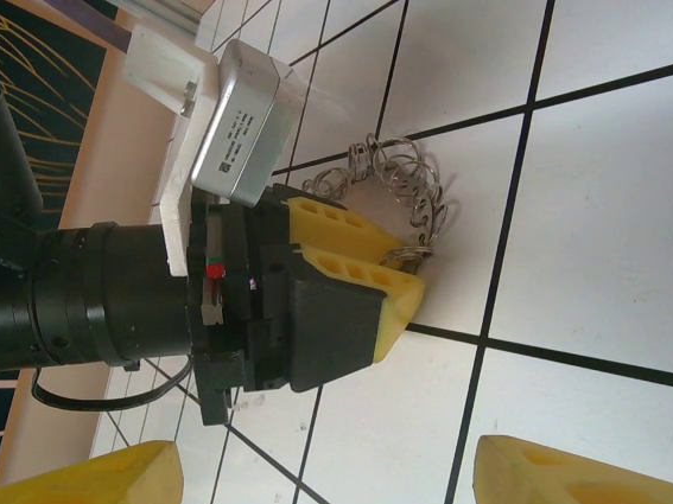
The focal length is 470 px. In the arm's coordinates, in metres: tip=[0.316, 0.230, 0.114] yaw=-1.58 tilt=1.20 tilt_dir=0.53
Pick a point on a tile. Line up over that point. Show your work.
Tile: at (597, 284)
Going straight down, the gripper lands at: (584, 479)
Offset right in the picture ≈ 0.021 m
Offset up in the picture ≈ 0.060 m
Picture right, in the arm's axes = (cos(yaw), sin(yaw)) = (cos(-1.58), sin(-1.58)) = (-0.009, -1.000)
Picture up, in the arm's axes = (-sin(yaw), cos(yaw)) = (1.000, -0.009)
Move = offset right × picture right + offset up × picture up = 0.021 × (-0.009, -1.000) + 0.060 × (1.000, -0.009) = (0.060, -0.022) m
Goal = tip + move = (0.316, 0.230) + (0.060, -0.022) = (0.376, 0.208) m
Length of the move = √(0.060² + (-0.022)²) = 0.064 m
Already lined up (within 0.02 m)? 0.064 ≥ 0.02, so no
